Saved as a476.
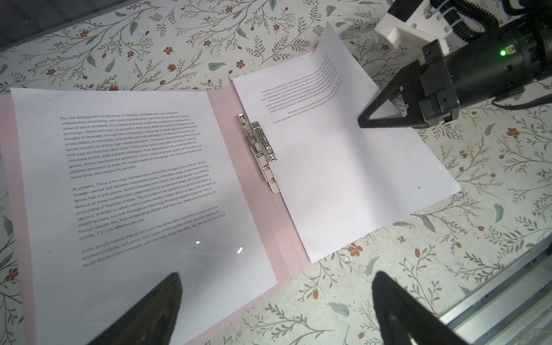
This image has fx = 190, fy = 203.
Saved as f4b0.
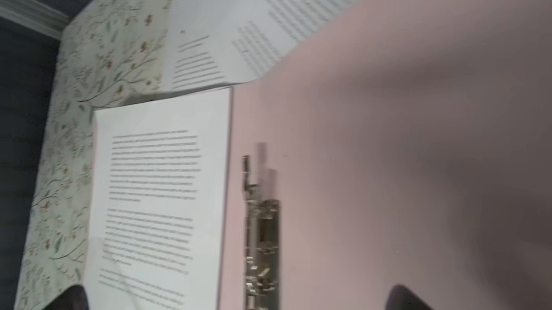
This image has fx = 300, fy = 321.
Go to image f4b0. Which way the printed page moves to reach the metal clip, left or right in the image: right.
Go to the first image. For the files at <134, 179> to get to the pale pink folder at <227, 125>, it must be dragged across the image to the right.
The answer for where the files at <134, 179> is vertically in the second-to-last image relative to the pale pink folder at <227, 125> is down.
